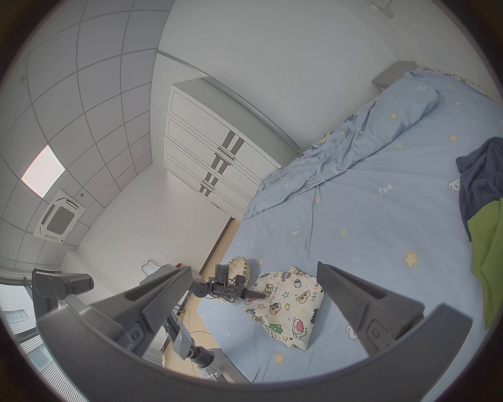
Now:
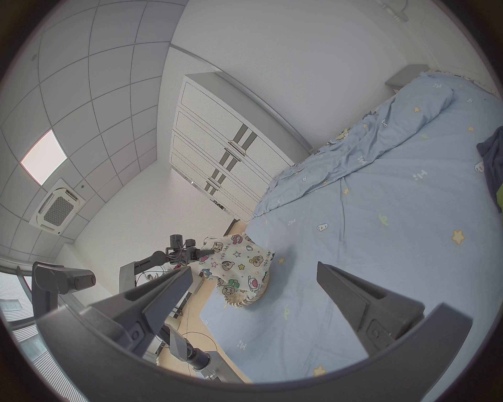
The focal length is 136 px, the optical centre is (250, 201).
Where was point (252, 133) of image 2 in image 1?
[239, 138]
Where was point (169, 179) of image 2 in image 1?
[166, 182]
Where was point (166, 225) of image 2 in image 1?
[166, 227]
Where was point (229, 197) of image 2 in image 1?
[223, 198]
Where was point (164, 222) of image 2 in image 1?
[163, 223]
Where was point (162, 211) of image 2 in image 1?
[160, 213]
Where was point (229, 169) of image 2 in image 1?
[220, 173]
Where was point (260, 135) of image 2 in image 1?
[247, 141]
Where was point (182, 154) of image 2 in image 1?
[175, 159]
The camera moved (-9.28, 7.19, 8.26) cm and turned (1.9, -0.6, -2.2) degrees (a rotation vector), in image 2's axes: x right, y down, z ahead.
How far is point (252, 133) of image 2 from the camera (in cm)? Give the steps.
In image 1: (239, 138)
Lens distortion: too large to triangulate
Depth by eye ~ 125.6 cm
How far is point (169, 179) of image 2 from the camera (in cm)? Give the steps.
In image 1: (166, 182)
Lens distortion: too large to triangulate
Depth by eye ~ 343.4 cm
